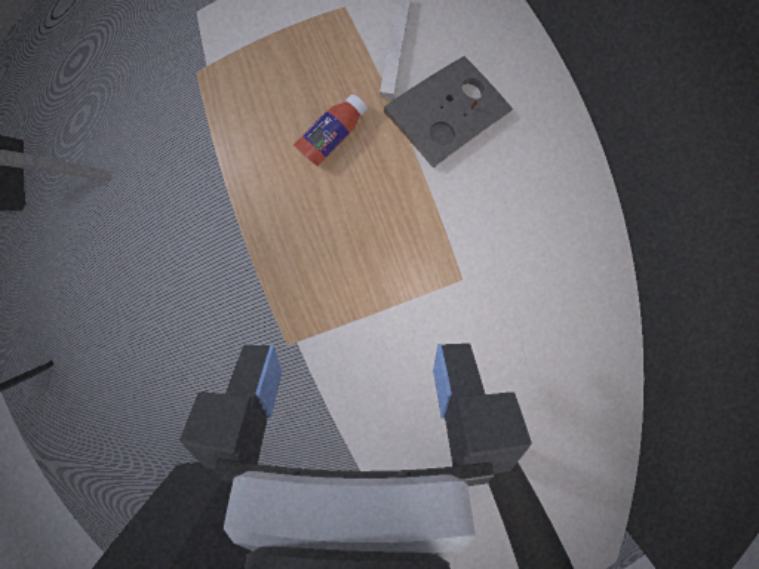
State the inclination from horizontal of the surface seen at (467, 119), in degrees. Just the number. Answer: 1
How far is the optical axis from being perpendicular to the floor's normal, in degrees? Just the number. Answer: 82
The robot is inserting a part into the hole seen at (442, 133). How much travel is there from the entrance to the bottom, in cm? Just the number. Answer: 0.9
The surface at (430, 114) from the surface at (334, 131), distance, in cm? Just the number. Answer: 12.9
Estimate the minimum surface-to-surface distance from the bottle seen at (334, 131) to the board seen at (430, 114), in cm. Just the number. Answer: 2.2
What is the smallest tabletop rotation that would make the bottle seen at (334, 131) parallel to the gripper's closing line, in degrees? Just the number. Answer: 46
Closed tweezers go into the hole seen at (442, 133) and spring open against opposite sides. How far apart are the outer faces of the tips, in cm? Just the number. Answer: 3.4
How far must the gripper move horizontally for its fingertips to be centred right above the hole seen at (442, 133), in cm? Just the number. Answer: 22.0
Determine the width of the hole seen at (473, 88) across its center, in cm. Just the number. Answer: 3.4
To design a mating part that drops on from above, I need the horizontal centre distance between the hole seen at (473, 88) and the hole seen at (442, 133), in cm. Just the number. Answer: 8.9
